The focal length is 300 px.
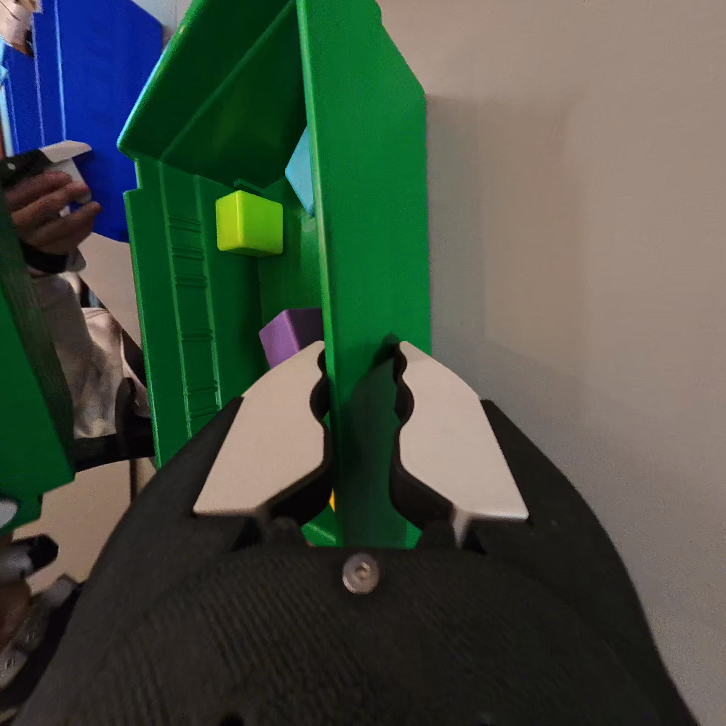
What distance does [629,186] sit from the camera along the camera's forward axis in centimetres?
12.6

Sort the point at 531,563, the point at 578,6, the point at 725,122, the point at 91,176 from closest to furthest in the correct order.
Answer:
the point at 531,563
the point at 725,122
the point at 578,6
the point at 91,176

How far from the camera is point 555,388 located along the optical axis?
15.0cm

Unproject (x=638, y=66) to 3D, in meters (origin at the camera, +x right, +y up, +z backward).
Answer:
(0.109, 0.117, -0.120)

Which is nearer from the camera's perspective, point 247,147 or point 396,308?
point 396,308

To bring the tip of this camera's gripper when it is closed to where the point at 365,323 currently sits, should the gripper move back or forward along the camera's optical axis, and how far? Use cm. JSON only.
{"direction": "back", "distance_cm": 1.9}

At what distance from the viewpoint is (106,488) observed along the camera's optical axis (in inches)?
127.51

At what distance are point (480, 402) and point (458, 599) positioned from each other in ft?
0.19

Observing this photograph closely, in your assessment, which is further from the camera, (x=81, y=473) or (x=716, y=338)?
(x=81, y=473)

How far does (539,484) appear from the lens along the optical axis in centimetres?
7.0

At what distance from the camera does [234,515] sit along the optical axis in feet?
0.21

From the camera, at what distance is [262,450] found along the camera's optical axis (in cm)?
7.7

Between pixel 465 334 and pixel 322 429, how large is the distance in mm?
123

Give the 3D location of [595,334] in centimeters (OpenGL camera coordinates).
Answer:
(10.6, 1.3, -13.8)

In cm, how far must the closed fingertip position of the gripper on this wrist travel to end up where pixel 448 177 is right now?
11.3

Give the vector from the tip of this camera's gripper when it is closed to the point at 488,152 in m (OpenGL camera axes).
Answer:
(0.066, 0.103, -0.013)

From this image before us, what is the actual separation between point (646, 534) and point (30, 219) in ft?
1.99

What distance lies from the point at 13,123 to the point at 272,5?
3.631 feet

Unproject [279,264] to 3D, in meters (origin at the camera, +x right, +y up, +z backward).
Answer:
(-0.074, 0.088, -0.272)

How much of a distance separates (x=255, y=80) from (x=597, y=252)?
0.674 feet

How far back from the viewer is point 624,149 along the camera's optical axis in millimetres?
125

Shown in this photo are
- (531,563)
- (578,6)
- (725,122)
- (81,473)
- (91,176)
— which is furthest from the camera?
(81,473)

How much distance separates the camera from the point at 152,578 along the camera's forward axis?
0.05 metres

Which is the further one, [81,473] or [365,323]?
[81,473]

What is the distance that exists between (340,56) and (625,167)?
4.81 inches

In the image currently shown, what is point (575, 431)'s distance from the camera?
0.15 meters

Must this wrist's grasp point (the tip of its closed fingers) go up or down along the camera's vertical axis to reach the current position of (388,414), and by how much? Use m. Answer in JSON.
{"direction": "down", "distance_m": 0.032}
